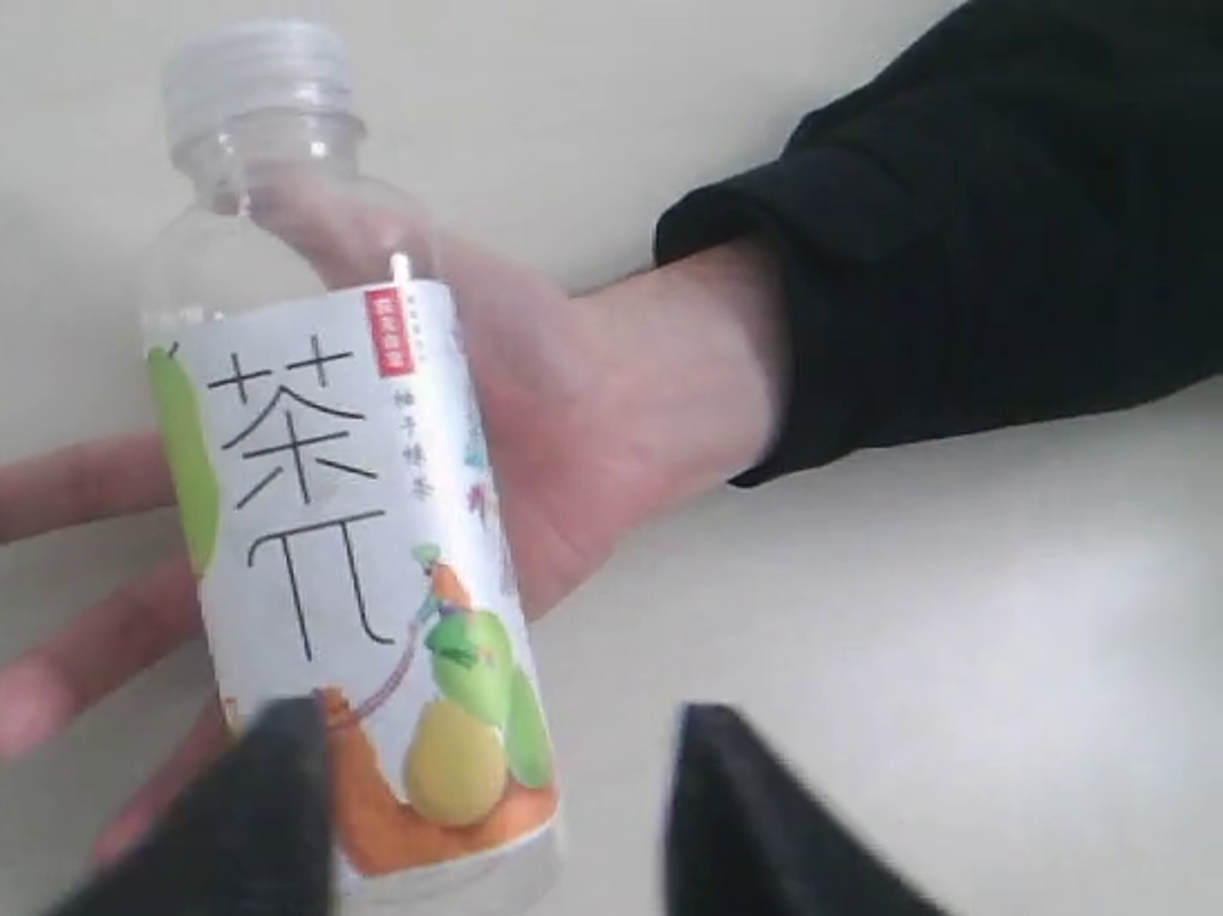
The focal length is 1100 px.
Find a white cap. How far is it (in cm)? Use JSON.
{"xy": [254, 66], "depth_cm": 17.5}
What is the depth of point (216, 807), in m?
0.090
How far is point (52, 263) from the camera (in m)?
0.304
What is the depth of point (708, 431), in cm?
24.9
